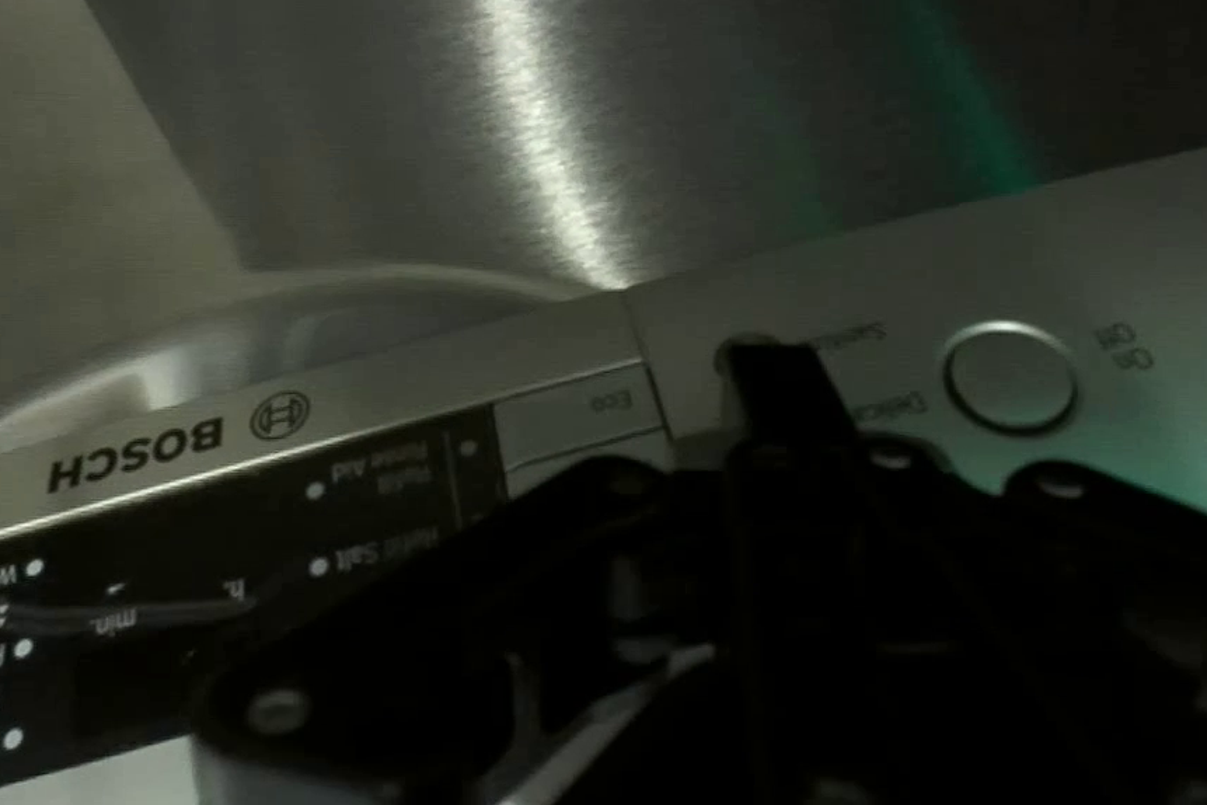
[request] Which direction, left or right, would you tug the dark display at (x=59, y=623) to get it nearer the middle of the image?
a) left b) right
[reply] b) right
[request] With x increasing rightward in the image, would sorting the list [the round button at (x=1012, y=384), the dark display] by descending x leave it unchanged?
a) yes b) no
[reply] a) yes
